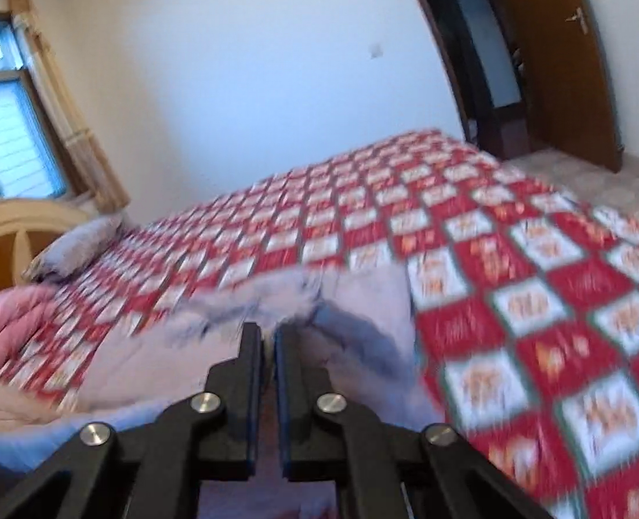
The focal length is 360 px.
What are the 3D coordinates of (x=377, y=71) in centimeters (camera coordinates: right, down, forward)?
(42.1, -121.1, 207.3)

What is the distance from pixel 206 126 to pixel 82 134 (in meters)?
0.838

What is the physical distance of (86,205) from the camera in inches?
72.91

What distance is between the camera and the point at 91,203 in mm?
1897

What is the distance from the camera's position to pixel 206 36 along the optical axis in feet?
6.264

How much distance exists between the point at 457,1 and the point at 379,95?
229.4 centimetres

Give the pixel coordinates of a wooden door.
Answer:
(541, 15)

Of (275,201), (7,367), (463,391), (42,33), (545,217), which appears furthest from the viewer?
(42,33)

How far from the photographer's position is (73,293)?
40.50 inches

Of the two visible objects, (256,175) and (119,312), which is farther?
(256,175)

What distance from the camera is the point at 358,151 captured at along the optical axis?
1.446 metres

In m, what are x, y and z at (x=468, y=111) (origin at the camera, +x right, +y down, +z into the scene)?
(1.704, -1.584, 3.432)

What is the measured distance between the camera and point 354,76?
2.088 m

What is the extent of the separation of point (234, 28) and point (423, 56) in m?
1.264

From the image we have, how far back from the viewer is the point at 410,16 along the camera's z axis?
6.228ft

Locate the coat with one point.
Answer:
(170, 352)

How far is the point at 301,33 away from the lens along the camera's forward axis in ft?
6.392

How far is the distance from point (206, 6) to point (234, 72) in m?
0.524

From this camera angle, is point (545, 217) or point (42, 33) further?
point (42, 33)
